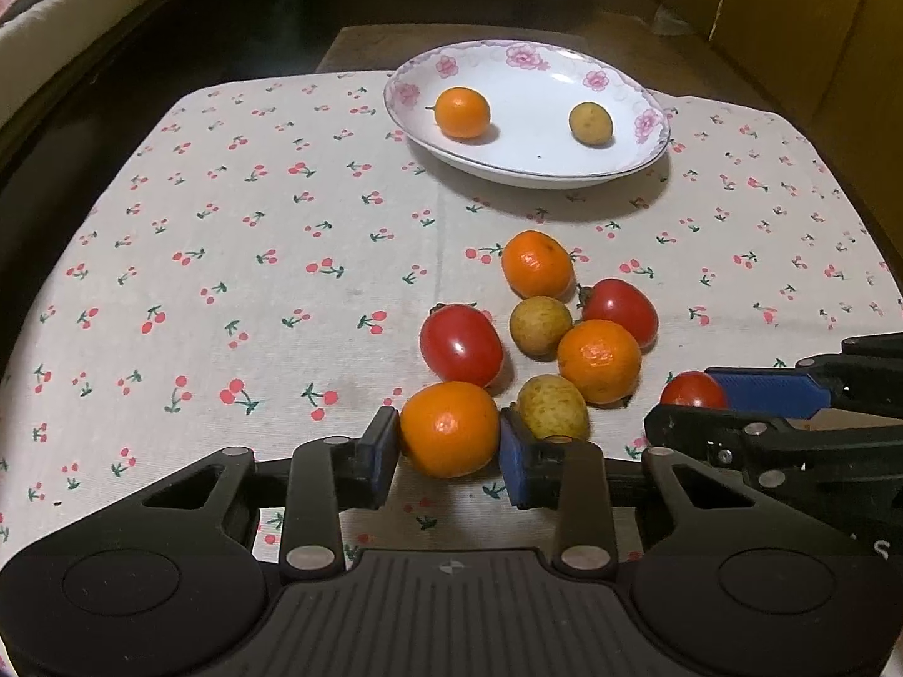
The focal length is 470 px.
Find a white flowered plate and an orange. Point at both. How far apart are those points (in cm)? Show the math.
White flowered plate: pixel (530, 84), depth ≈ 32.7 cm
Orange: pixel (450, 420), depth ≈ 13.7 cm
Offset across the image ≈ 21.7 cm
Depth offset = 32.7 - 13.7 = 19.0 cm
Distance = sqrt(offset across the image^2 + depth offset^2) = sqrt(21.7^2 + 19.0^2) = 28.8 cm
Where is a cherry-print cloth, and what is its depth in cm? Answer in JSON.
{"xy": [245, 290], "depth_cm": 21.5}
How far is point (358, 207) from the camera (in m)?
0.25
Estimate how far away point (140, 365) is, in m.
0.19
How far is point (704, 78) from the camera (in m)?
0.96
